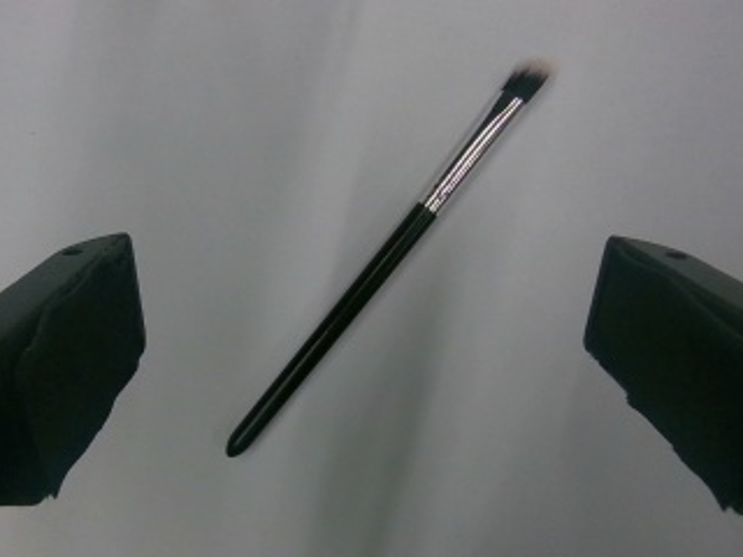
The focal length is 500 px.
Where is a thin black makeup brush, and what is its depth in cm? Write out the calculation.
Location: (384, 256)
Opposite edges: (229, 456), (535, 68)
Size in pixels = √((535 - 229)² + (456 - 68)²) = 494 px
Actual size ≈ 15.5 cm
Depth = focal length × actual size / size in pixels = 500 × 15.5 / 494 = 15.7 cm
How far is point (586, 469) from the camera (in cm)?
15.9
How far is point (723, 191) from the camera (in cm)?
14.6
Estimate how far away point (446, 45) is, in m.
0.148
